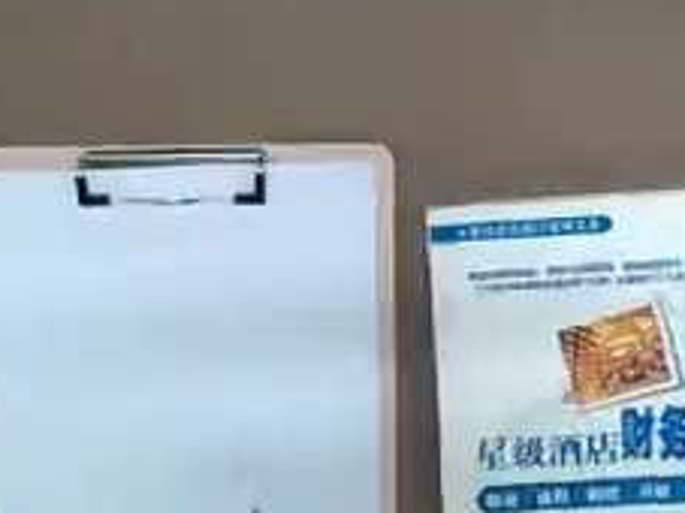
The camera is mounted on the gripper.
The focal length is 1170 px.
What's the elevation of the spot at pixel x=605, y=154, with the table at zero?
0.0 cm

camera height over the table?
59.8 cm

